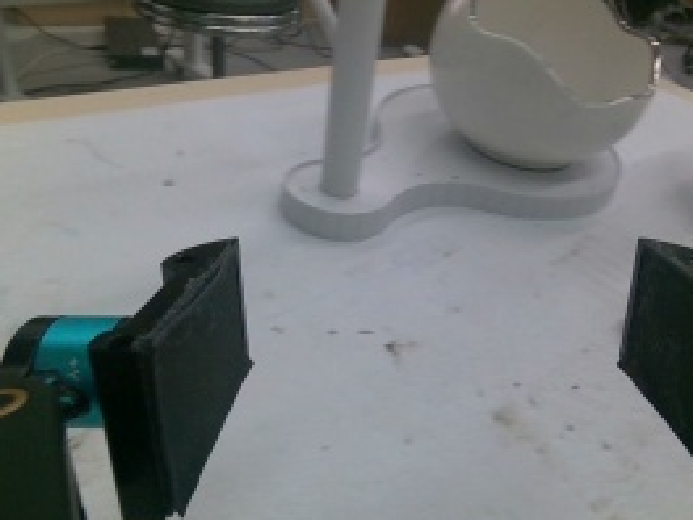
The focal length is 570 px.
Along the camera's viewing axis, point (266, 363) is 21.6 cm out.
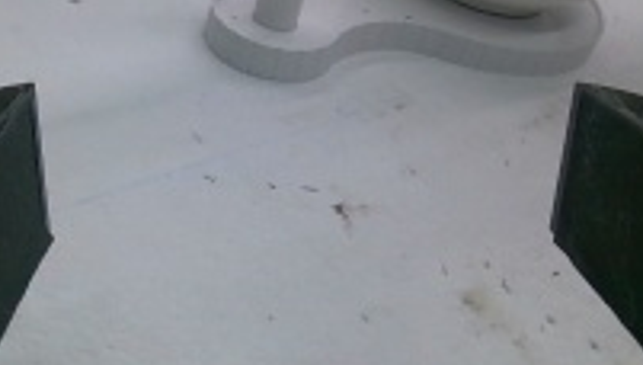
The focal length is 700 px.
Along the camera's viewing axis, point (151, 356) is 18.2 cm out.
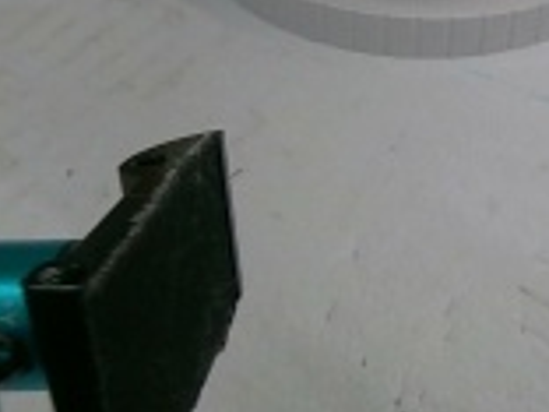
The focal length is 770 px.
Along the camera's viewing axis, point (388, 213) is 20.0 cm out.
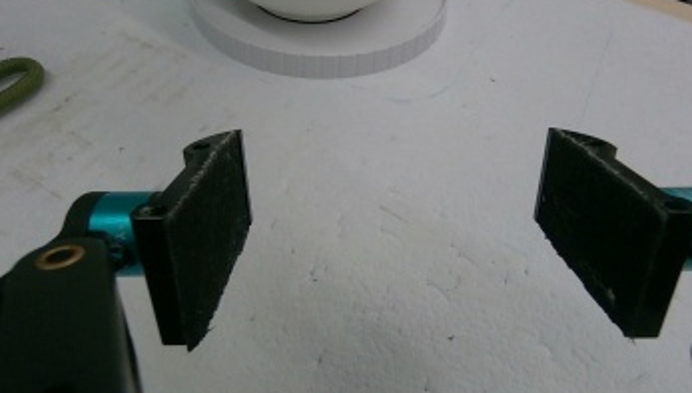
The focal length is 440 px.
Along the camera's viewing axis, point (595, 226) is 8.9 cm out.
